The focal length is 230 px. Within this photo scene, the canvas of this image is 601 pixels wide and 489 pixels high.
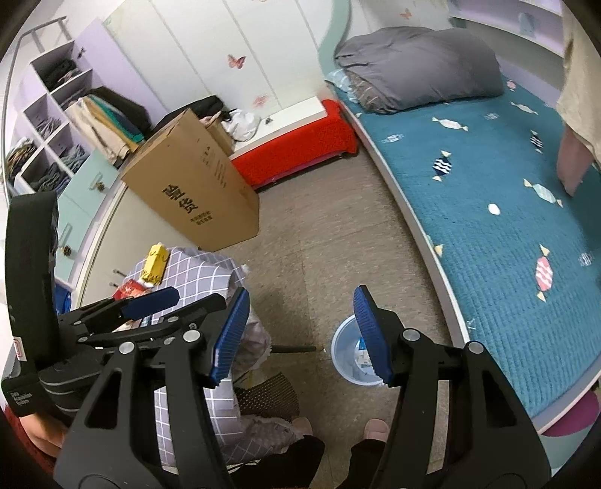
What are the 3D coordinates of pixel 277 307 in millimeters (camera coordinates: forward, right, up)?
(1118, -124, -378)

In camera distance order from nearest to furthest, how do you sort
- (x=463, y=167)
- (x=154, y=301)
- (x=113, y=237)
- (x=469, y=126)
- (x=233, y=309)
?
(x=233, y=309), (x=154, y=301), (x=463, y=167), (x=469, y=126), (x=113, y=237)

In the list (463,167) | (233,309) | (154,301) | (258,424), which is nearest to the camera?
(233,309)

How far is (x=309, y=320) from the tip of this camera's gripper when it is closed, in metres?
0.962

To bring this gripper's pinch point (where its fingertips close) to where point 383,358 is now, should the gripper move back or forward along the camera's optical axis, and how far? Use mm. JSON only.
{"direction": "back", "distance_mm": 59}

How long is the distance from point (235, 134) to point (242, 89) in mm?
345

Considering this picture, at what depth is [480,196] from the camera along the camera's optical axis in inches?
21.90

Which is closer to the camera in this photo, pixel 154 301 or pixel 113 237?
pixel 154 301

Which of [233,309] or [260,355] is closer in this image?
[233,309]

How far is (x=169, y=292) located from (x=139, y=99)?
1.716 m

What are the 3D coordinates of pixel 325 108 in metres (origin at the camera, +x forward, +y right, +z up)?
(1.356, 0.155, 0.805)

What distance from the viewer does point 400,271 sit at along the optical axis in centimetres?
97.2

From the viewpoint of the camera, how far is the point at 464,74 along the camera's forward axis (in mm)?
694

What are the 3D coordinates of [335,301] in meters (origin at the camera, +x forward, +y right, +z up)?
(1.024, 0.154, -0.318)

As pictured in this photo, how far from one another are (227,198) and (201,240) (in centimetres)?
41.2

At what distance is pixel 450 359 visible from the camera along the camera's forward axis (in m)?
0.063

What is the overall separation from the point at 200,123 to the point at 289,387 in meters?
1.349

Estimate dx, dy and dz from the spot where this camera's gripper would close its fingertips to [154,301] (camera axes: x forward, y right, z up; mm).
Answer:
(36, -129, -24)

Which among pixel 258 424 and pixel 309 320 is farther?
pixel 309 320

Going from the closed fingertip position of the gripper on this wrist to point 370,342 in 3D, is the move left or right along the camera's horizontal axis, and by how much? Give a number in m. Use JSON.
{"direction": "right", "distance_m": 0.027}

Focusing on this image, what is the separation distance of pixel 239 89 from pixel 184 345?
1688 millimetres

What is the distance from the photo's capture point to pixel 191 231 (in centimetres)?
135.5

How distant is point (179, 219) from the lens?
1.258m

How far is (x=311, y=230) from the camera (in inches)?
51.66

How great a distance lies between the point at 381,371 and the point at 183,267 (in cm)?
50.1

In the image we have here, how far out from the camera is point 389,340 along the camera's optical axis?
74 millimetres

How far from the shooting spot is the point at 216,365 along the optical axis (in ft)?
0.208
